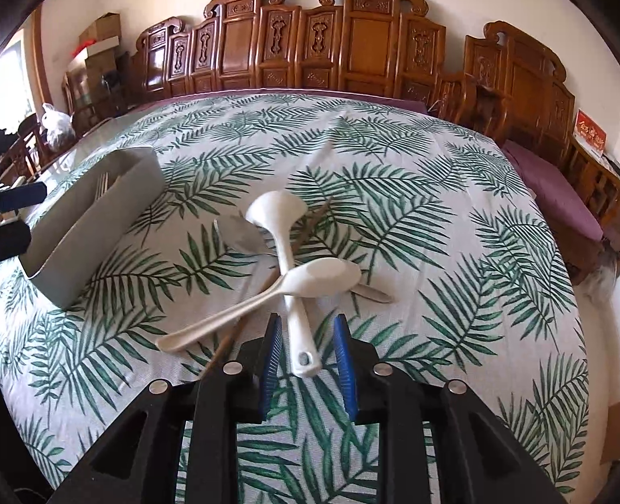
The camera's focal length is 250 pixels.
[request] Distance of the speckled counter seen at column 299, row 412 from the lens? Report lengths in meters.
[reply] This photo doesn't show any speckled counter.
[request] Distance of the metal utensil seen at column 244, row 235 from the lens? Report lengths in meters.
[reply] Approximately 0.192 metres.
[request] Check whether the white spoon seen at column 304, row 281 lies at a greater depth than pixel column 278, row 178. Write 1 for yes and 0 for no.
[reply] 0
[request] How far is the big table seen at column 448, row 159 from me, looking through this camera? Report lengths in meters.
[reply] I'd say 0.319 metres.
